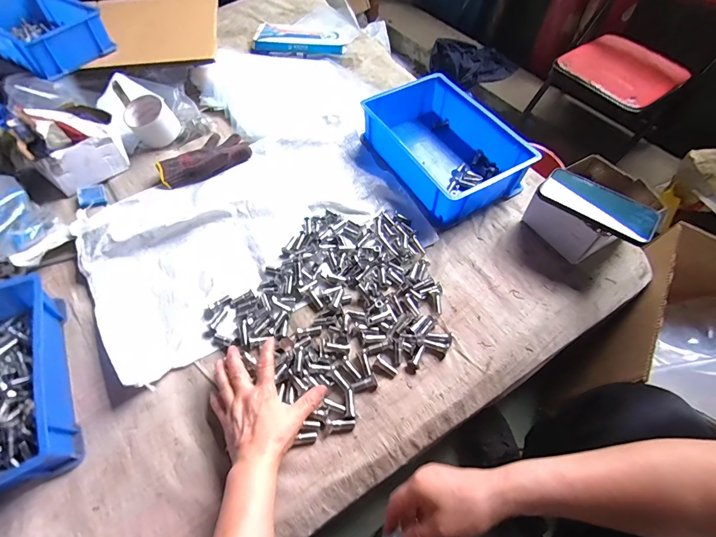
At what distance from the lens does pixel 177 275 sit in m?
0.59

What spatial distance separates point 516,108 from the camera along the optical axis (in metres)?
1.23

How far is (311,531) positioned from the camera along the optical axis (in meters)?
0.42

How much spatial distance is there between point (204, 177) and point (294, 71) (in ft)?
1.36

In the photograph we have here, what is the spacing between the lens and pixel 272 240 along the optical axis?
2.047 ft

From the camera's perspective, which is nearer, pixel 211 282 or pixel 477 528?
pixel 477 528

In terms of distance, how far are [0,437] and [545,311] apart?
2.333 feet

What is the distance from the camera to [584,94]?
104.4 centimetres

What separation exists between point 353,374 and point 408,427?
0.318ft

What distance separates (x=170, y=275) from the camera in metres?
0.59

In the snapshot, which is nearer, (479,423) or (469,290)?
(469,290)

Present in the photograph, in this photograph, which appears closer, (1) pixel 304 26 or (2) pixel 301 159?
(2) pixel 301 159

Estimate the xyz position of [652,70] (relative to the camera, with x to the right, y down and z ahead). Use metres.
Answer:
(0.778, -0.524, 0.956)

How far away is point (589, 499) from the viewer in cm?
30.4

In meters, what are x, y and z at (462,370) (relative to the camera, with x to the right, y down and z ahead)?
(0.145, 0.141, 0.501)

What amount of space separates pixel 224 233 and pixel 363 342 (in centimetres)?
31.2

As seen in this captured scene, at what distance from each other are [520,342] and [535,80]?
1165 mm

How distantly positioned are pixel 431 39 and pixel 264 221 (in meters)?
1.30

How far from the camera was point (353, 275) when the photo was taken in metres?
0.57

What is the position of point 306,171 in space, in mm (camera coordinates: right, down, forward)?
(-101, -190, 707)

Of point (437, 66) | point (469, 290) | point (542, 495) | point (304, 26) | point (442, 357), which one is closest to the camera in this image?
point (542, 495)

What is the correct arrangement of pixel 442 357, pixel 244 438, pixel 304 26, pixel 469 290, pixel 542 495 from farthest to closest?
pixel 304 26
pixel 469 290
pixel 442 357
pixel 244 438
pixel 542 495

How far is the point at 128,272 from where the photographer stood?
584 mm
